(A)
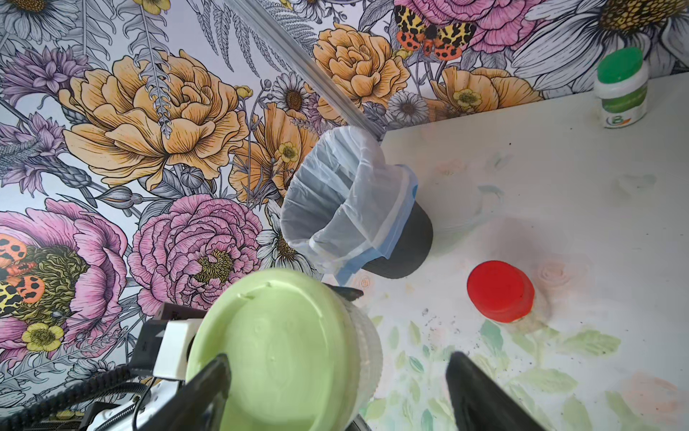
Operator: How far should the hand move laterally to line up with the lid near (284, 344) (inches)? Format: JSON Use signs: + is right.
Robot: {"right_in": -1.0}
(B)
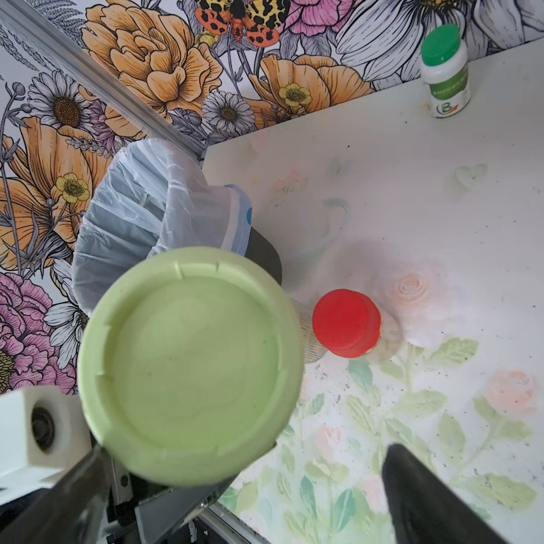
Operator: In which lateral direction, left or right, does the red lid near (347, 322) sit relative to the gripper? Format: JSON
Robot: {"answer": "right"}
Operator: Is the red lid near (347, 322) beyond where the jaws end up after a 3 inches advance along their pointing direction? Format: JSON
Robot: {"answer": true}
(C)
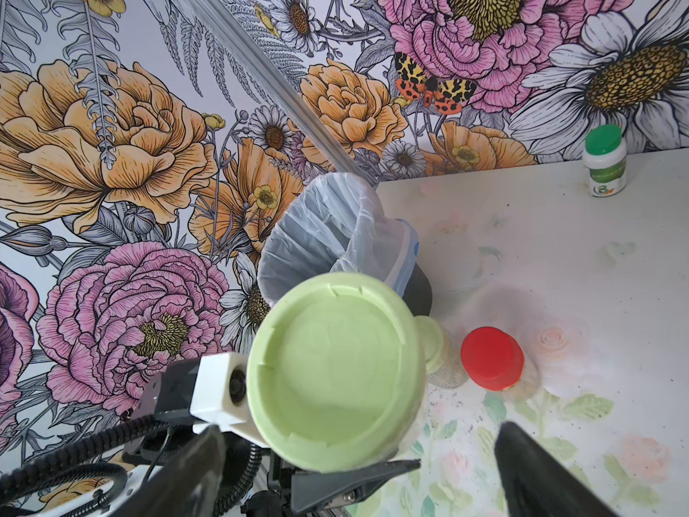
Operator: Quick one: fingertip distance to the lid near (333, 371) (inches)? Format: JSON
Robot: {"answer_in": 1.1}
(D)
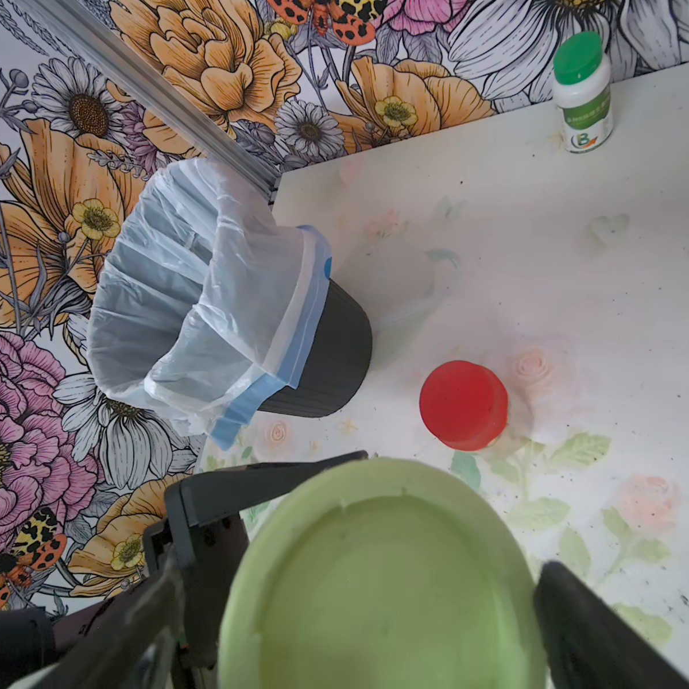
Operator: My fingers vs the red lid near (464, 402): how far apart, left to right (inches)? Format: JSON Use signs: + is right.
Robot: {"right_in": 3.3}
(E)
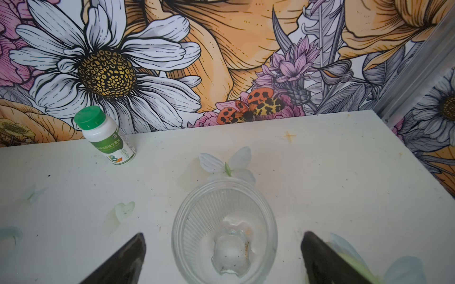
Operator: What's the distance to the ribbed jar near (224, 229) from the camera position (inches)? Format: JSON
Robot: {"answer_in": 9.3}
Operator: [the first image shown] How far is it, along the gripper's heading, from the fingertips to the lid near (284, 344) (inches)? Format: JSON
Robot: {"answer_in": 0.6}
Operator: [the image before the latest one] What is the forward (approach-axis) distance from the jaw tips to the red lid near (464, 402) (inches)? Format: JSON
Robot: {"answer_in": 8.2}
